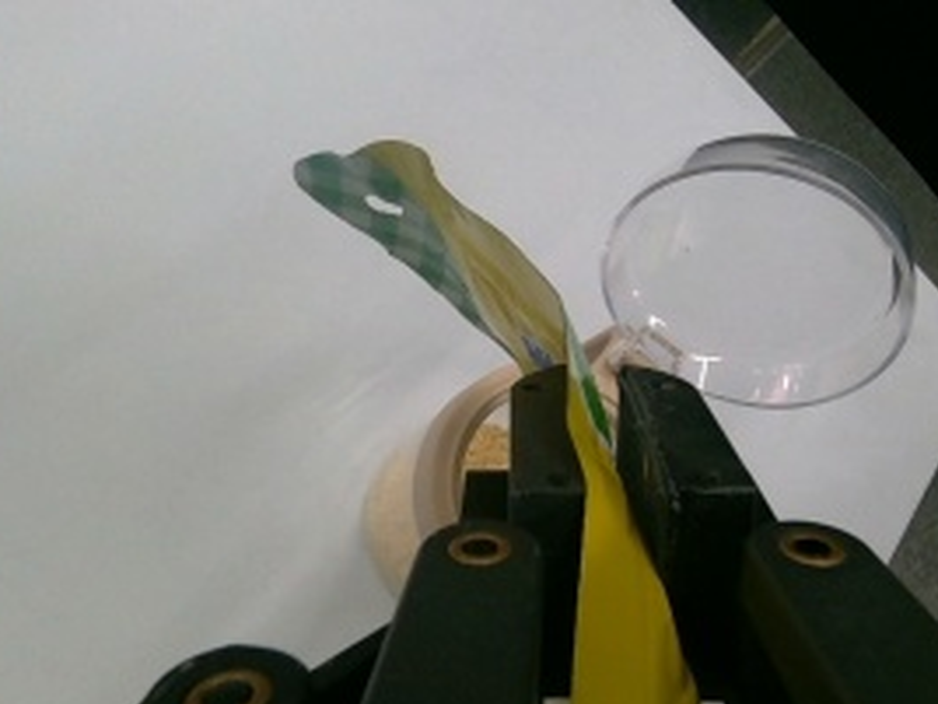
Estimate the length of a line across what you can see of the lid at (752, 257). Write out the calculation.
Real size ≈ 7.4 cm
Opposite edges: (671, 176), (872, 377)
Size in the image = √((872 - 671)² + (377 - 176)²) = 284 px
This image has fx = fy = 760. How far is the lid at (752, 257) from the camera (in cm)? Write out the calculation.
Distance from the camera = focal length · real size / size in the image = 760 · 7.4 / 284 = 19.8 cm
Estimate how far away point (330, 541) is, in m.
0.284
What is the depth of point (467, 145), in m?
0.345
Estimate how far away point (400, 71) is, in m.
0.339
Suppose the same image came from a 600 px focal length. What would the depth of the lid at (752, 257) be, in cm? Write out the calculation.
Distance from the camera = focal length · real size / size in the image = 600 · 7.4 / 284 = 15.6 cm
